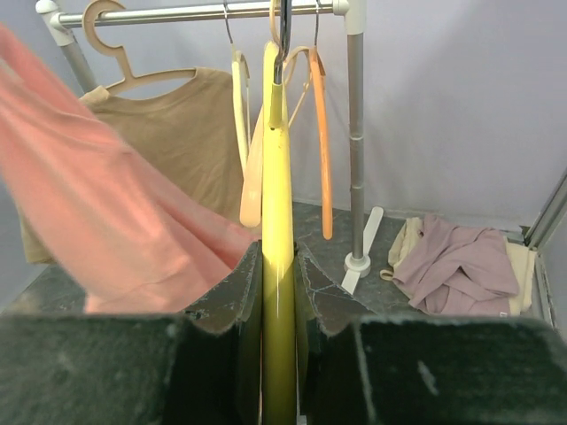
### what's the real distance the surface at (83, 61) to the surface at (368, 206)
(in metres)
Around 0.698 metres

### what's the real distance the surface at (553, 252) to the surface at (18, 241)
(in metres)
Around 1.269 metres

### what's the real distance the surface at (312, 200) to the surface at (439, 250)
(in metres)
Around 0.360 metres

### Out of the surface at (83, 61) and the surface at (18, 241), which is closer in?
The surface at (83, 61)

